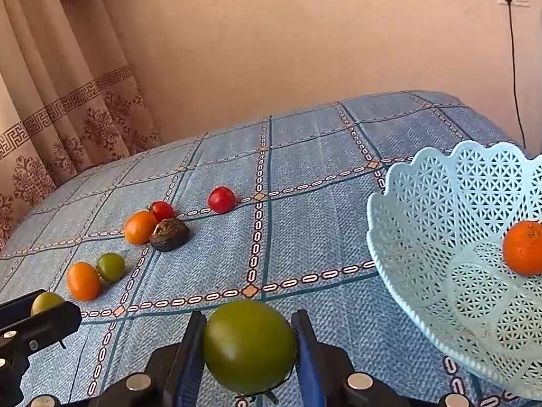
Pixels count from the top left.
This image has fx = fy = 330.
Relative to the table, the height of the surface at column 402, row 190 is 51 mm.
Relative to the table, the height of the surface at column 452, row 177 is 39 mm.
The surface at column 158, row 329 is 0 mm above the table.
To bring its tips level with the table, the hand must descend 77 mm.
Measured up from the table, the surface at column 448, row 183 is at 36 mm.
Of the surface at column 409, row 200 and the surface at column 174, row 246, the surface at column 409, row 200 is higher.
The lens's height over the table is 182 mm.
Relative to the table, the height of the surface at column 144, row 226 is 21 mm.
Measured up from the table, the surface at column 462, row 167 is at 43 mm.
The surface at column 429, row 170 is 49 mm above the table.
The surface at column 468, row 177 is 36 mm above the table.
